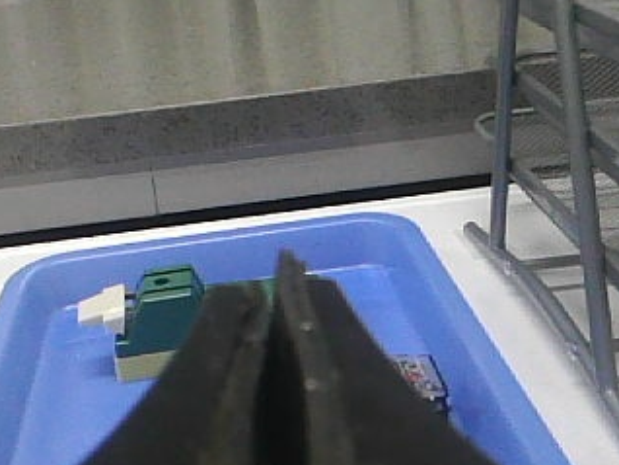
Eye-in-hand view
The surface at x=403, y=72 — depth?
about 73.6 cm
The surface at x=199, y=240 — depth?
about 63.4 cm
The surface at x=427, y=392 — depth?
about 45.8 cm
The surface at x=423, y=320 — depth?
about 55.0 cm
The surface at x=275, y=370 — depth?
about 10.9 cm
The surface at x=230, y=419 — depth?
about 8.5 cm
